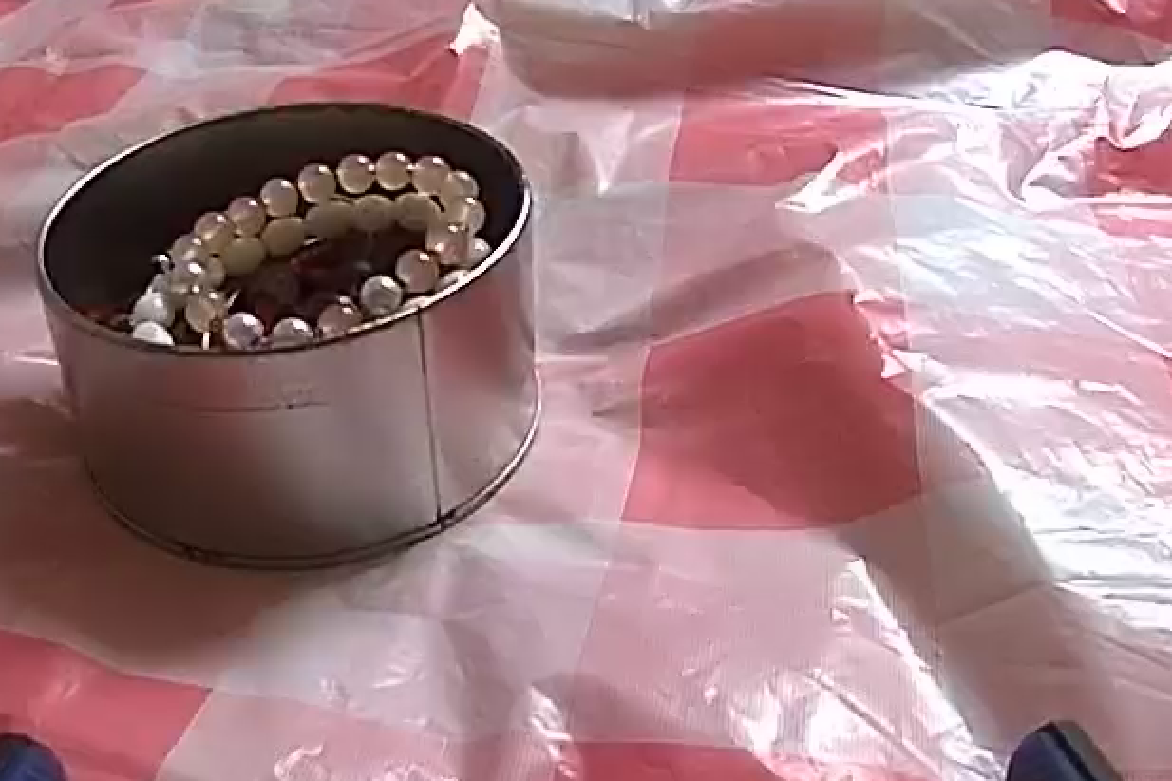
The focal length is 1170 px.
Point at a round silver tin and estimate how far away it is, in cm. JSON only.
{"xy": [306, 441], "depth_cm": 19.5}
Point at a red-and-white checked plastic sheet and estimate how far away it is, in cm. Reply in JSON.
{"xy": [1104, 479], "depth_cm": 18.8}
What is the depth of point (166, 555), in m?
0.209
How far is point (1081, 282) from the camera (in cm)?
24.4
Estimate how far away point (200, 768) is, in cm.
16.2
